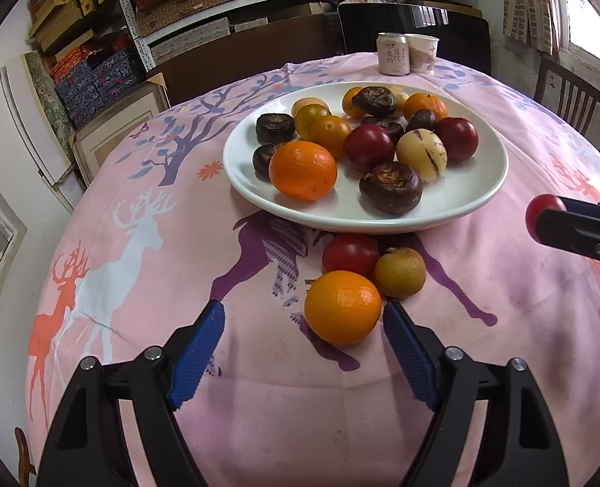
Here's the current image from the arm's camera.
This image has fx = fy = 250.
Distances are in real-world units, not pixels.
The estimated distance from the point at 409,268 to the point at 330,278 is 0.043 m.
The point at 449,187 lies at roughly 0.164 m from the camera.
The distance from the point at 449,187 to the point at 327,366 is 0.155 m.
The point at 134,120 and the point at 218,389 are 1.270 m apart.
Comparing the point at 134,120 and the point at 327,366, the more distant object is the point at 134,120.
